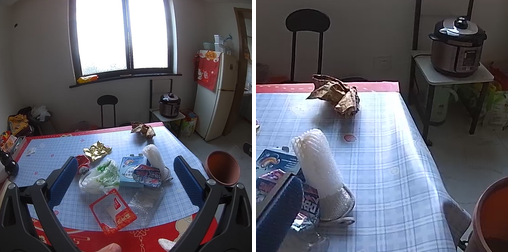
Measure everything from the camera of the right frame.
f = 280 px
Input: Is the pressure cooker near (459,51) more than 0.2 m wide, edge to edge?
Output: Yes
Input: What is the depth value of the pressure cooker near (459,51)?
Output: ~138.0 cm
